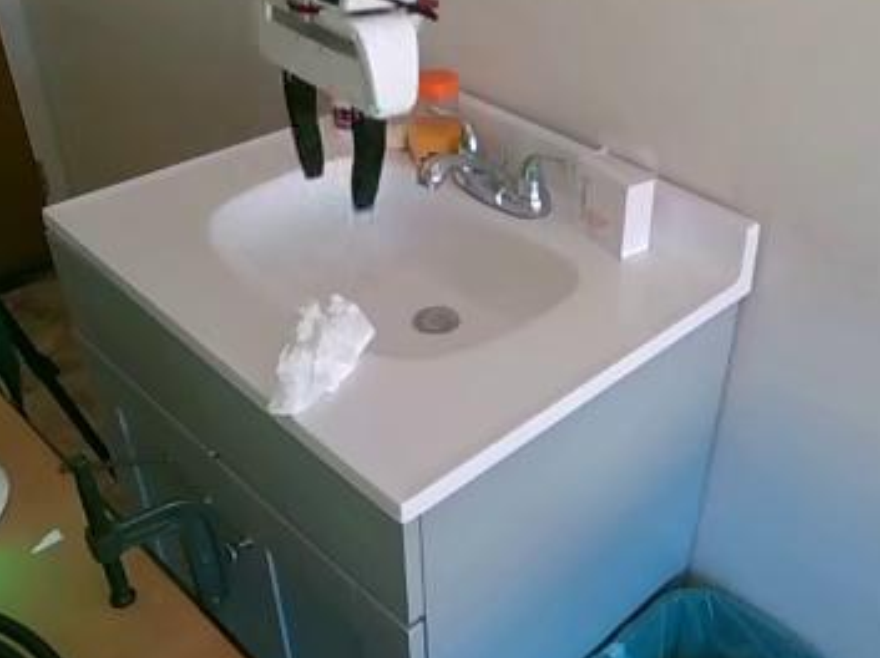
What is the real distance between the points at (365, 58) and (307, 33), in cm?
9.3
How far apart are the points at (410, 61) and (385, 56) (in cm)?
2.3
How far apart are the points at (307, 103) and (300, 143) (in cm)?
3.7
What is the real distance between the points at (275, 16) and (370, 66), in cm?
15.1
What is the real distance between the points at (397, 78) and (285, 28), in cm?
14.2
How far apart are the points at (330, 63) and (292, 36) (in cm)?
5.9
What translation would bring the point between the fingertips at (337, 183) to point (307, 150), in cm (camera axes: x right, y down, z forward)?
-3.0, -3.1, 1.2
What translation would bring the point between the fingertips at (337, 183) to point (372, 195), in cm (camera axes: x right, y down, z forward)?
3.6, 1.5, -2.9
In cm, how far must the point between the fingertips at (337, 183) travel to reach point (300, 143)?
5.1
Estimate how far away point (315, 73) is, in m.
0.809
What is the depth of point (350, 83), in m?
0.771
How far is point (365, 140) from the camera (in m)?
0.805
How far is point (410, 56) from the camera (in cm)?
75.1
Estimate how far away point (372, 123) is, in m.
0.800
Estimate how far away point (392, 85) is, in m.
0.749
